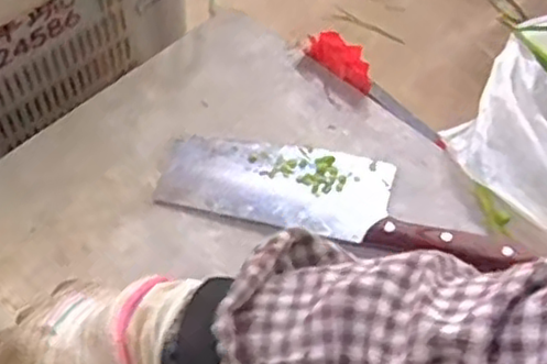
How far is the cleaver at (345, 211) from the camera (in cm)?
57.2
